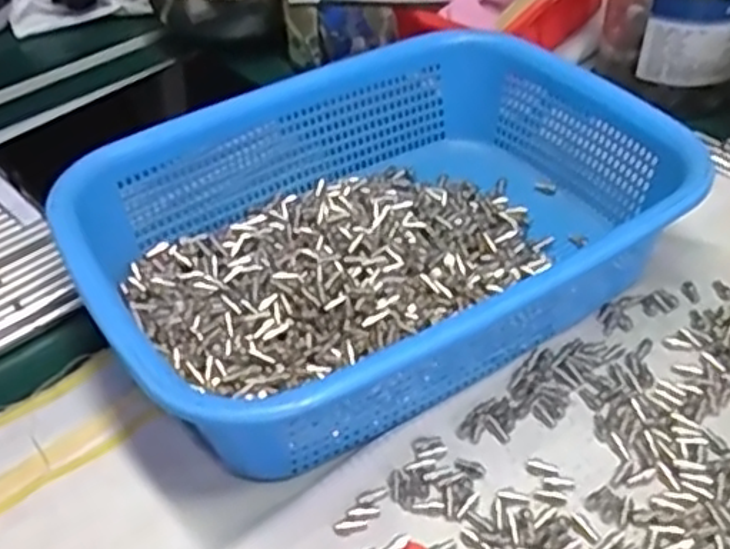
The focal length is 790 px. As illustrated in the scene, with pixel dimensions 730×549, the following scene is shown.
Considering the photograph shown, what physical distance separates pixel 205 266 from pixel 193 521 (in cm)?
14.9

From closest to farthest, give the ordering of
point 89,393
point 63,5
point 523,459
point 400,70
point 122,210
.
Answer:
point 523,459 → point 89,393 → point 122,210 → point 400,70 → point 63,5

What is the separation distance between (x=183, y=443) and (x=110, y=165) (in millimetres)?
146

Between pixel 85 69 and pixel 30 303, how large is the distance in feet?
0.956

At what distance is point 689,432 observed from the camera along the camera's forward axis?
1.121ft

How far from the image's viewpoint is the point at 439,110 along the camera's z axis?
0.496 metres

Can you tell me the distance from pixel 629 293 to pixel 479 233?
0.279 feet

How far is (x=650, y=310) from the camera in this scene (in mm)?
398

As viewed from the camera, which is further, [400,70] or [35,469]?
[400,70]

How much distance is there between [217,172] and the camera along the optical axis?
441 millimetres

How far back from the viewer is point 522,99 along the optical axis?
1.563ft

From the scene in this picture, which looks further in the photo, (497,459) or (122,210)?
(122,210)

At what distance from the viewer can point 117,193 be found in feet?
1.345

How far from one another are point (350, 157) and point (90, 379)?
0.201m

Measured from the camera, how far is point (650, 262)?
41.5 centimetres

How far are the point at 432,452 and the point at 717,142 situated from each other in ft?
0.935

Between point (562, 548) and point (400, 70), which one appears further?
point (400, 70)

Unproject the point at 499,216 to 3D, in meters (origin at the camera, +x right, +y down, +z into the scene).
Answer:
(0.076, -0.033, 0.448)

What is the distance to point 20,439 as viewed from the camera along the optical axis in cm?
36.1

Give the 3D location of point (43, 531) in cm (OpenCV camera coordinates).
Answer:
(-13.1, 10.5, 32.5)

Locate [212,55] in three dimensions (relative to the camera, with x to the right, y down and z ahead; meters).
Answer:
(-0.117, -0.167, 0.609)

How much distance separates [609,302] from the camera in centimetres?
39.9

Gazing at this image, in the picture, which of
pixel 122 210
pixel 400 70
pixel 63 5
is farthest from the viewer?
pixel 63 5
